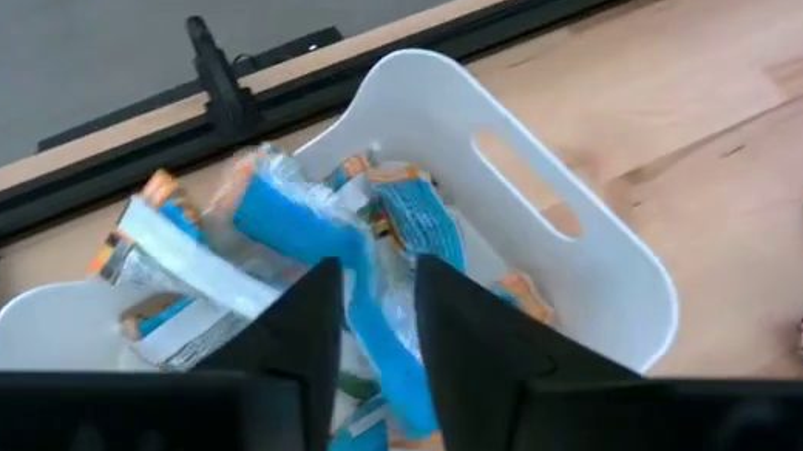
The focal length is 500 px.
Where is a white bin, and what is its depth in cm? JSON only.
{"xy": [564, 241], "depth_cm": 19.6}
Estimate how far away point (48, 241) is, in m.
0.253
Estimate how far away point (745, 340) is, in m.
0.228
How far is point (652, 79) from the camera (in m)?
0.294
